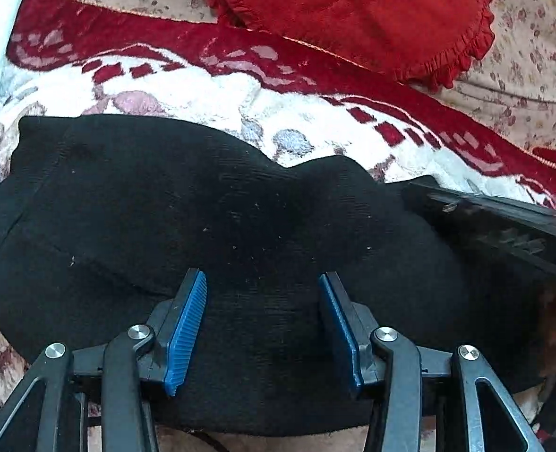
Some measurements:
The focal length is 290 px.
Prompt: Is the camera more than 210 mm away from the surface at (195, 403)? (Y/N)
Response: N

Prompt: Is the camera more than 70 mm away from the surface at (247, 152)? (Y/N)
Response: Y

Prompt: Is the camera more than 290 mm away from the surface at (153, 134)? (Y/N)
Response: N

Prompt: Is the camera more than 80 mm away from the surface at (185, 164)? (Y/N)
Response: Y

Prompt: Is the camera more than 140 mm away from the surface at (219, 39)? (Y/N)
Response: Y

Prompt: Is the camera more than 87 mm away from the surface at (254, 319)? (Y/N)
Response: Y

